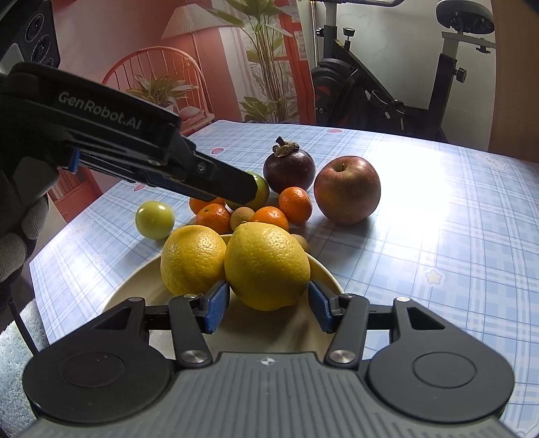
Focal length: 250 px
In this image, would the yellow citrus fruit at (266, 265) be right or left of the large round red apple?
1) left 2) right
=> 1)
Can you tell me if the yellow citrus fruit at (266, 265) is narrow enough for a gripper that opens to 0.02 m?
1) No 2) Yes
=> 1)
Direction in the image for moving the yellow citrus fruit at (266, 265) to the large round red apple? Pick up or down.
1) down 2) up
=> 2)
